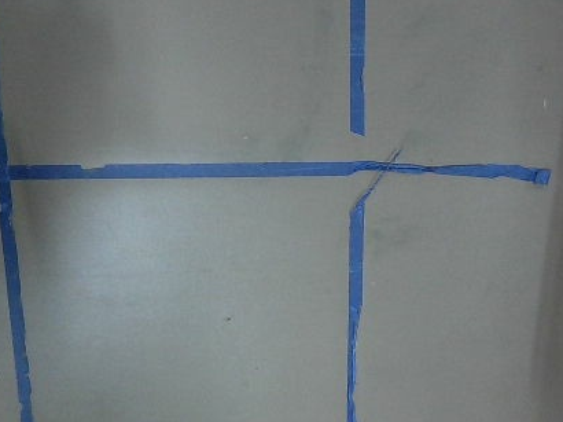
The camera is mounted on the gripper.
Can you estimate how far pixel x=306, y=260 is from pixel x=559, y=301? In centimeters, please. The real-world distance between pixel x=559, y=301 and pixel x=306, y=260 is approximately 18.8 cm.
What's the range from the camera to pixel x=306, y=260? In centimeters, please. The estimated depth of pixel x=306, y=260 from the camera is 45.3 cm.
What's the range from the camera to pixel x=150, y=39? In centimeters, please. Pixel x=150, y=39 has a depth from the camera of 42.4 cm.
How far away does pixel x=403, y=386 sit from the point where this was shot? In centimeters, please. Pixel x=403, y=386 appears at a camera distance of 47.1 cm.
